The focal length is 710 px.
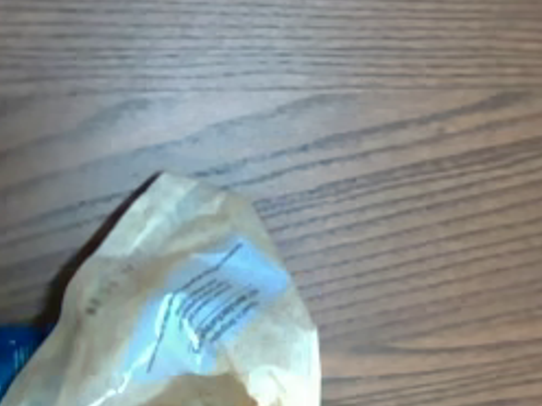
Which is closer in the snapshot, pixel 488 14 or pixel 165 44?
pixel 165 44

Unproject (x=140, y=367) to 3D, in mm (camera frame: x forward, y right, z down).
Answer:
(257, -45, 59)

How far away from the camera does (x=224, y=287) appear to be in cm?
27.9

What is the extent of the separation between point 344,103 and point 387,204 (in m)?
0.052

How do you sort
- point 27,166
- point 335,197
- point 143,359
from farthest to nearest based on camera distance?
point 335,197, point 27,166, point 143,359

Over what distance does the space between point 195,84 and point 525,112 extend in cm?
16.7

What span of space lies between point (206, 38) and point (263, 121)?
0.139 ft

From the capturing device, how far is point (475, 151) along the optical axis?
34.8cm

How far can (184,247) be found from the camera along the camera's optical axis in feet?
0.925

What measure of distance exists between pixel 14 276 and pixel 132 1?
12.2cm

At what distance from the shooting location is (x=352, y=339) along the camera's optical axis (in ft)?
1.092

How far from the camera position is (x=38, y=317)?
0.300 m

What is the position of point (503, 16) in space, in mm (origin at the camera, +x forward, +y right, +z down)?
(352, 118, -94)

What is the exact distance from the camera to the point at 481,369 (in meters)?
0.350

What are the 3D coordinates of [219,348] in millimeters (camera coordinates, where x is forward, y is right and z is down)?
(261, -18, 53)

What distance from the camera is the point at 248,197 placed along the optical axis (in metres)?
0.320

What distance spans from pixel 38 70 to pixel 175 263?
0.095 m

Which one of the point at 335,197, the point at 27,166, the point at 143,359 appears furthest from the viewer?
the point at 335,197

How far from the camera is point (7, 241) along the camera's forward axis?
29.7 centimetres

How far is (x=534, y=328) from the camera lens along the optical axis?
1.175 ft

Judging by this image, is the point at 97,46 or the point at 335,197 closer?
the point at 97,46

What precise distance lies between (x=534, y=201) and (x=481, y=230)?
0.034 meters

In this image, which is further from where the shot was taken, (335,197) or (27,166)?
(335,197)
